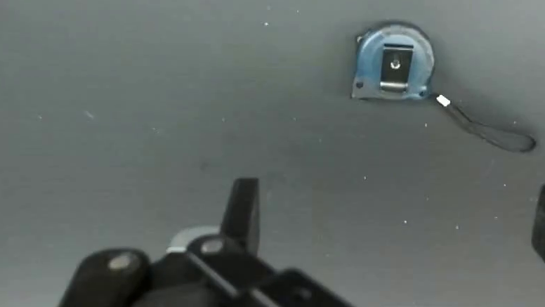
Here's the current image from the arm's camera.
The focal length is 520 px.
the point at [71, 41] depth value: 46.9 cm
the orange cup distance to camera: Can't see any orange cup
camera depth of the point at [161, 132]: 48.7 cm
